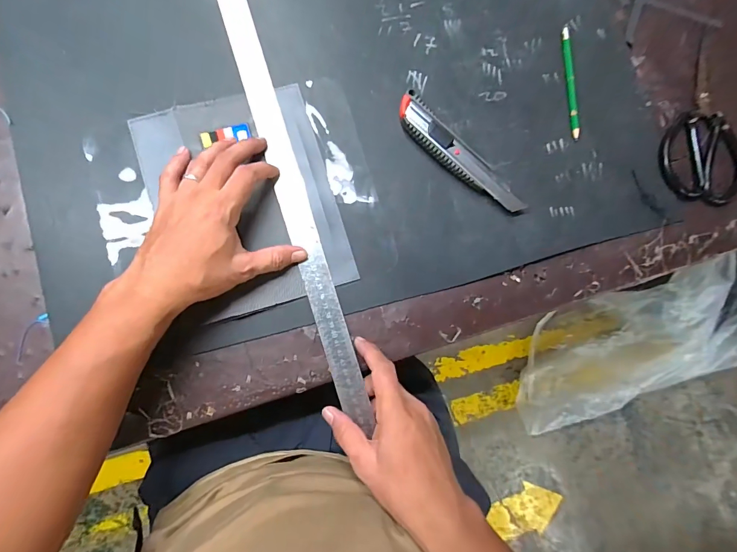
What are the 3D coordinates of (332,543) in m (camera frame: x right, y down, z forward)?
(-0.027, 0.198, 0.275)

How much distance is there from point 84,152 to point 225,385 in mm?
265

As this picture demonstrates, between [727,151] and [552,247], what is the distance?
268 mm

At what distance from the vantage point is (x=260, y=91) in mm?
389

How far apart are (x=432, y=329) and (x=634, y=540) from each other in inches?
55.56

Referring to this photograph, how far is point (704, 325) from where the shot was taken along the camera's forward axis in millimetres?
1056

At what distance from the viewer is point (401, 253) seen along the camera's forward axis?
393 mm

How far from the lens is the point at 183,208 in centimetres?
31.7

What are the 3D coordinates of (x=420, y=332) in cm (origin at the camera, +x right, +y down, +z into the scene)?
(5.4, 5.9, 38.8)

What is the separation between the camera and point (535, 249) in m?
0.408

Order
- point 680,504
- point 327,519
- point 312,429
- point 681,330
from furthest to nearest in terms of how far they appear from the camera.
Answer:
point 680,504 > point 681,330 > point 312,429 > point 327,519

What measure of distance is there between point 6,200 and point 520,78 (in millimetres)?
549

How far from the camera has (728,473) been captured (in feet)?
4.334

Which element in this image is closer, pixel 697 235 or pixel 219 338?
pixel 219 338

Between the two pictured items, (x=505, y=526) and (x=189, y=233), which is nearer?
(x=189, y=233)

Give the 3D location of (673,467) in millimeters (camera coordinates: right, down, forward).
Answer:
(1033, 650, 1258)

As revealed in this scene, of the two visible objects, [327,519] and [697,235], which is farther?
[697,235]

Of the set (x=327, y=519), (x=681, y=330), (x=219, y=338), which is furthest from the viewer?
(x=681, y=330)

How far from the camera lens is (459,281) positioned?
1.302 ft

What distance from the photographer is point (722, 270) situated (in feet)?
3.715

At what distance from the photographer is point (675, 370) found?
3.557ft

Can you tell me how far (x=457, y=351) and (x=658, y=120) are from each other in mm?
856

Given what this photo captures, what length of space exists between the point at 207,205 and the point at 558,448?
1349 mm
